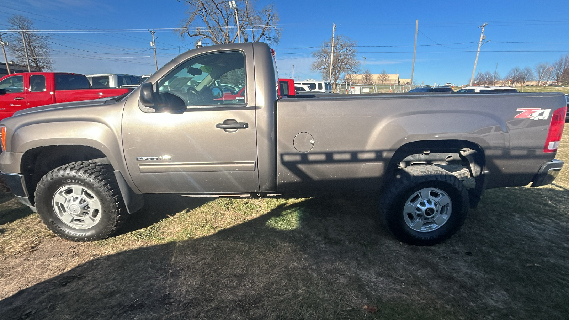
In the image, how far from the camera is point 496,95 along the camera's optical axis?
251 cm

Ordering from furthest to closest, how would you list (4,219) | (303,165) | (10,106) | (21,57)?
(21,57), (10,106), (4,219), (303,165)

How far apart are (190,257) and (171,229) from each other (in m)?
0.68

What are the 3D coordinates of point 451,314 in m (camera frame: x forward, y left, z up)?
(2.02, -1.20, -1.11)

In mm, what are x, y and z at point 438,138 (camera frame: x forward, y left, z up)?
(2559, -1406, 193)

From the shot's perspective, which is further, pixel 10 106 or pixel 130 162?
pixel 10 106

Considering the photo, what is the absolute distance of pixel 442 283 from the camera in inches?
91.9

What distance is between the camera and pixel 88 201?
116 inches

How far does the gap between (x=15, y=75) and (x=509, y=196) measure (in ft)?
39.7

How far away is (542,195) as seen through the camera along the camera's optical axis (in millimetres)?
4141

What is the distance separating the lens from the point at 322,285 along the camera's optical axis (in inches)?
91.0

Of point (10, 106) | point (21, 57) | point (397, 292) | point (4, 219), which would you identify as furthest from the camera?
point (21, 57)

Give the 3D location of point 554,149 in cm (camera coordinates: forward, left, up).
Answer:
(256, -247, 10)

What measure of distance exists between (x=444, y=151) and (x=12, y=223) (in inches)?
196

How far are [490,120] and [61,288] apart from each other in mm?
3938

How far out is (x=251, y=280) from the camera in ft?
7.83

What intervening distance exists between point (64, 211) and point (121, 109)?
135 cm

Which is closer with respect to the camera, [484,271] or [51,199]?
[484,271]

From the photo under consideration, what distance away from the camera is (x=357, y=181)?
2762 mm

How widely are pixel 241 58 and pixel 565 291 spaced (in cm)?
339

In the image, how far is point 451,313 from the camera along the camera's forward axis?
2023 millimetres

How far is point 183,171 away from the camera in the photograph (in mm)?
2721
